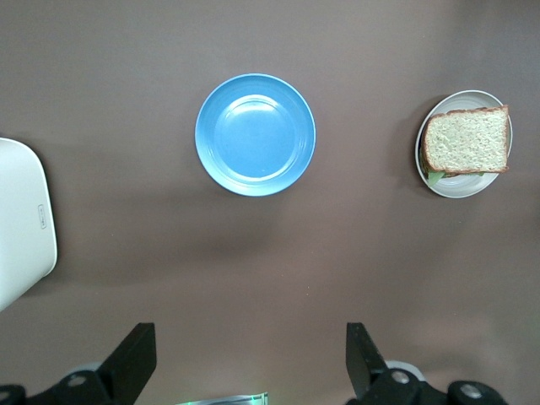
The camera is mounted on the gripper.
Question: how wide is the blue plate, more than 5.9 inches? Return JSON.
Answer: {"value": true}

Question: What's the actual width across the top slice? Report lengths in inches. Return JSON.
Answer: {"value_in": 5.4}

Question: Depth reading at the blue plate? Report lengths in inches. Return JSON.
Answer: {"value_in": 21.8}

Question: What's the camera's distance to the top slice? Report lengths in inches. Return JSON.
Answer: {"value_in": 22.2}

